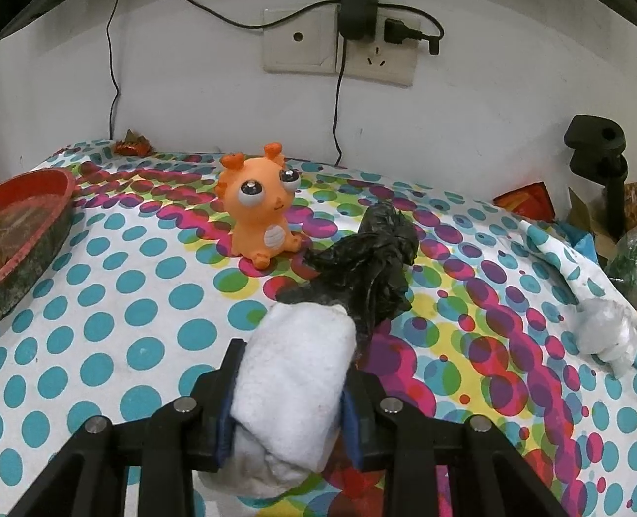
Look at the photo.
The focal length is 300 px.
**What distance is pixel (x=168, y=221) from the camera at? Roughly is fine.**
Maybe 25 cm.

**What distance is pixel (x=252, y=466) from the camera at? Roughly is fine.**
Maybe 7 cm.

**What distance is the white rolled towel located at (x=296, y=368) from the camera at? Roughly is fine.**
Maybe 9 cm.

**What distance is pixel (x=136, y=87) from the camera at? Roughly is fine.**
Maybe 34 cm.

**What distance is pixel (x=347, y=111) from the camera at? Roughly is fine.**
Maybe 32 cm.

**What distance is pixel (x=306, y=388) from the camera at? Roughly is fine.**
Maybe 8 cm.

